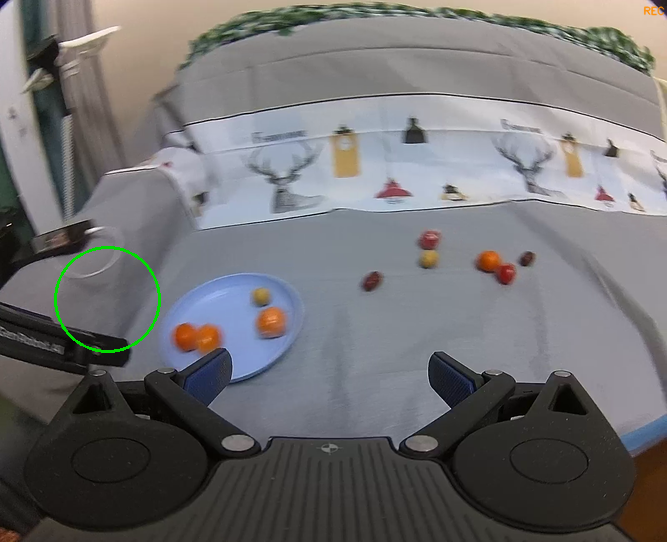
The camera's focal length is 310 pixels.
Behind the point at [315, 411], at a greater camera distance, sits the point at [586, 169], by 0.292 m.
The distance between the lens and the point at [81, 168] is 0.730 m.
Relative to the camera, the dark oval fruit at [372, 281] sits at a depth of 0.455 m.
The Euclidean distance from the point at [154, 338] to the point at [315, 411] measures 0.275 m.
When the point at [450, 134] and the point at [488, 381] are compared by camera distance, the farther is the point at [450, 134].
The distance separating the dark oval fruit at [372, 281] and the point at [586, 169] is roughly 0.731 m.
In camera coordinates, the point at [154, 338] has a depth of 0.415 m.
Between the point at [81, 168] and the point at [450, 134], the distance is 1.109 m.
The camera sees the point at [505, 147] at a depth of 0.642 m.
